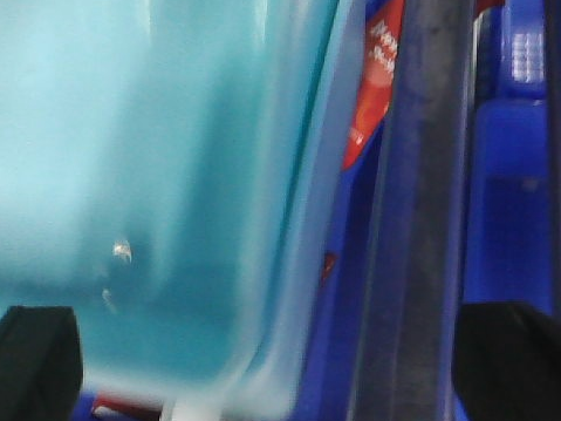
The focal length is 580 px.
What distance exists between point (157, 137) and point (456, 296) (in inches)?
5.78

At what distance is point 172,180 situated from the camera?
260 millimetres

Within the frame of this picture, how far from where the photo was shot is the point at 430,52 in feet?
1.015

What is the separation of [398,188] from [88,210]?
0.144 metres

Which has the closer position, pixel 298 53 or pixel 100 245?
pixel 298 53

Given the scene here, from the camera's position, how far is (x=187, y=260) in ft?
0.820

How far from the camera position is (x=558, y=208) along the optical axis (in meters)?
0.300

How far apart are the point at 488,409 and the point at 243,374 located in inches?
2.77

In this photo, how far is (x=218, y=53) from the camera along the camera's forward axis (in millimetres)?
274

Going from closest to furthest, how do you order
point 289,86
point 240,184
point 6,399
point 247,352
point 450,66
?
point 6,399 < point 247,352 < point 289,86 < point 240,184 < point 450,66

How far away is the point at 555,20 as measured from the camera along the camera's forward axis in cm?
35.6

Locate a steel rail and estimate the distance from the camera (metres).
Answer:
(414,228), 0.266 metres

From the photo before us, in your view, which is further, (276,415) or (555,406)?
(276,415)

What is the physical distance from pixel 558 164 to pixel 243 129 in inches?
6.69

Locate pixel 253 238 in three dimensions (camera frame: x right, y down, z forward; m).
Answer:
(-0.007, 0.008, 0.159)

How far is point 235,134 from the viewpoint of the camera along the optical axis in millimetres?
261

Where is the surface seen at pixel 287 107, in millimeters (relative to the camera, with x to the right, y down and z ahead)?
(2, -31, 173)

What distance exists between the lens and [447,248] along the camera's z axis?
257 millimetres
